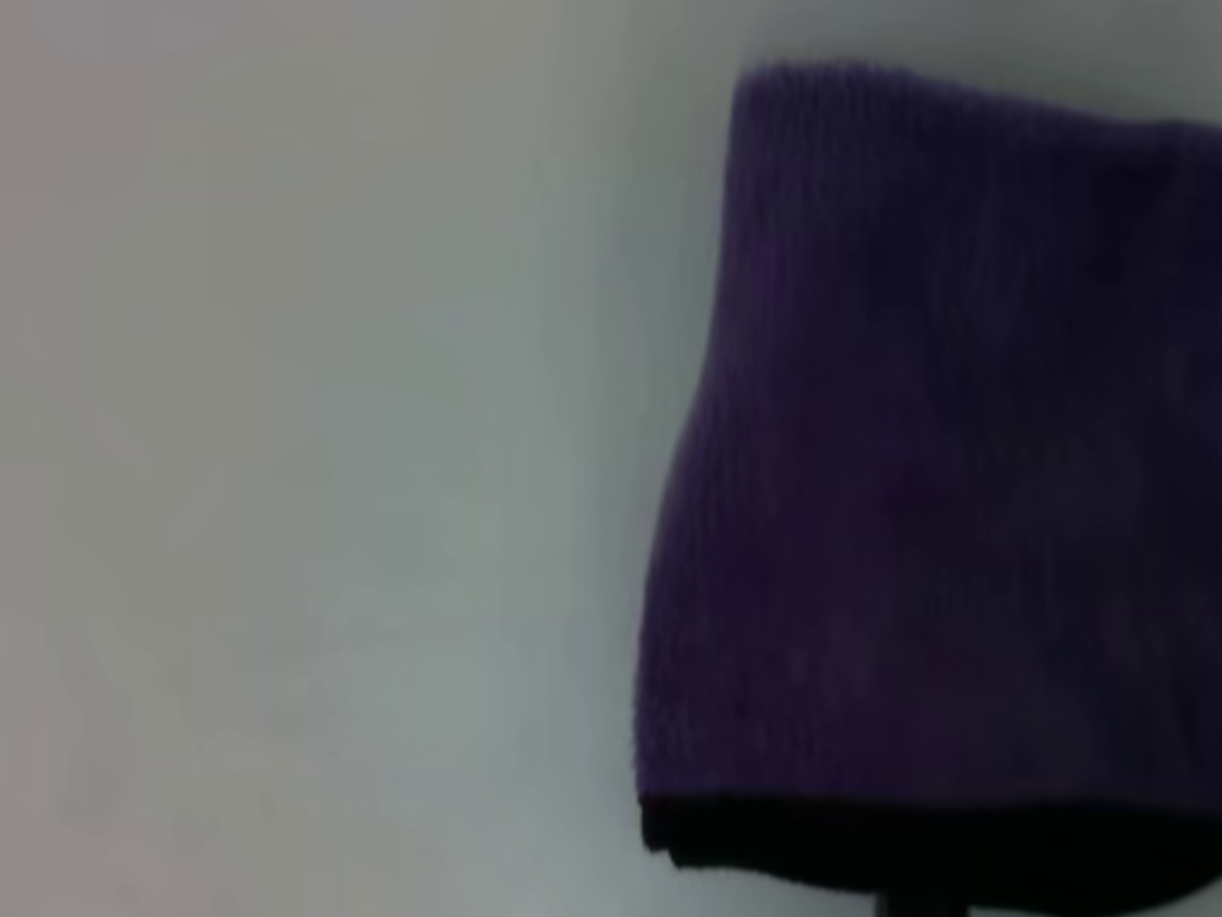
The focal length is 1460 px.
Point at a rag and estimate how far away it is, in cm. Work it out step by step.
Location: (985, 458)
Endpoints: (1029, 908), (1131, 122)
Size in the image = sqrt((1131 - 1029)^2 + (908 - 122)^2) = 793 px
Real size: about 12.4 cm
Depth = focal length * real size / size in the image = 1460 * 12.4 / 793 = 22.8 cm
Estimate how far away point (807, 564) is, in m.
0.224
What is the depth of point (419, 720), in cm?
23.5
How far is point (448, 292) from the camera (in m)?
0.225
